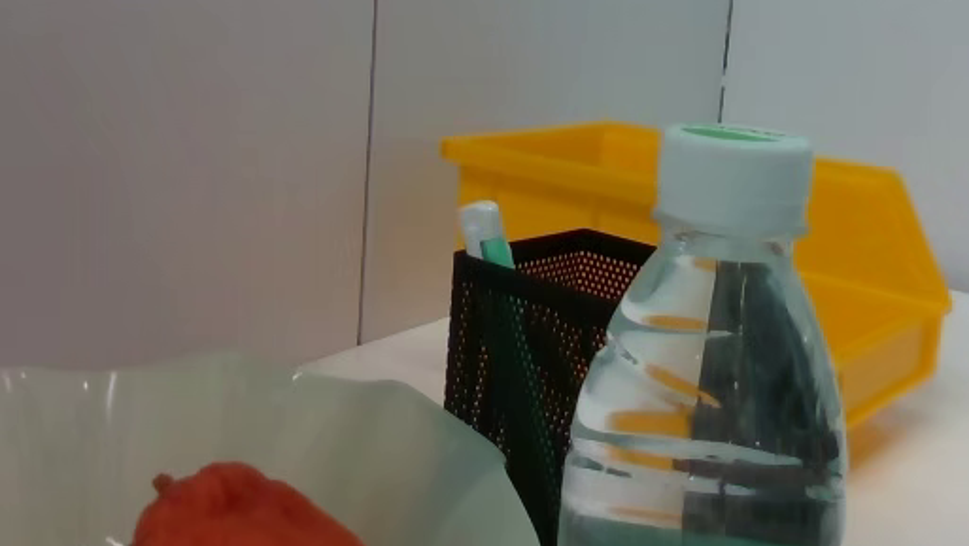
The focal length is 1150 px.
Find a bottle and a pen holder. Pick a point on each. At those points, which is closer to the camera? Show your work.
Bottle: at (707, 461), depth ≈ 22.8 cm
Pen holder: at (526, 325), depth ≈ 38.0 cm
Compare the depths: 22.8 < 38.0
Closer: bottle
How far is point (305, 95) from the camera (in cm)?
56.8
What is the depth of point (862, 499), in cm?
49.0
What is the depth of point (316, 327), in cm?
59.8
